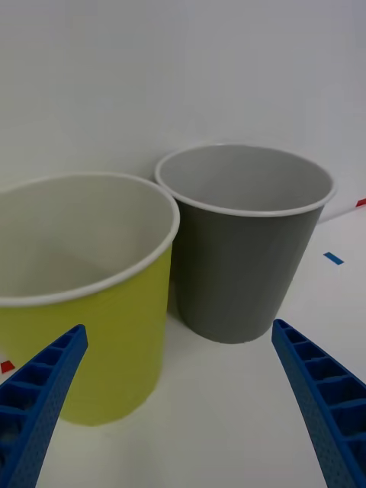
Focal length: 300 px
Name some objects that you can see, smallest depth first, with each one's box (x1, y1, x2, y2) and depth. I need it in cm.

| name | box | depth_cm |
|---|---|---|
| gray paper cup | [156, 144, 336, 343] | 27.6 |
| yellow-green paper cup | [0, 173, 179, 425] | 39.2 |

